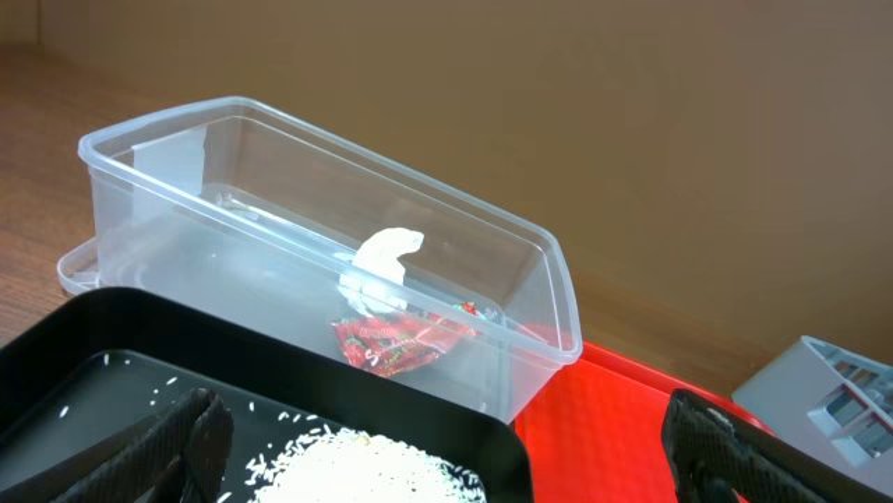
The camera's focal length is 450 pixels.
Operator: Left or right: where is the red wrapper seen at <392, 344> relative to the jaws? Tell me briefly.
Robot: Relative to my fingers, the red wrapper seen at <392, 344> is on my left.
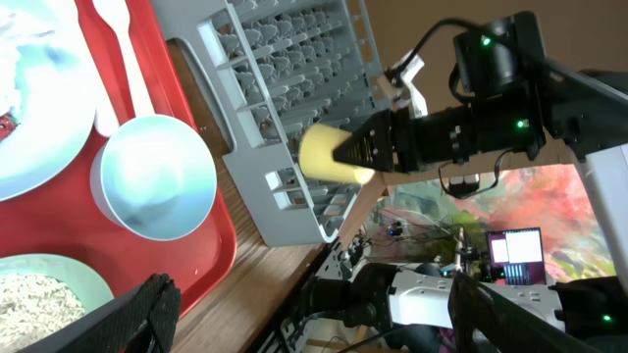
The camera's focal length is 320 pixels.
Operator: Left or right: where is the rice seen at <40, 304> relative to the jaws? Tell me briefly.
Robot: Relative to my fingers, the rice seen at <40, 304> is on my left.
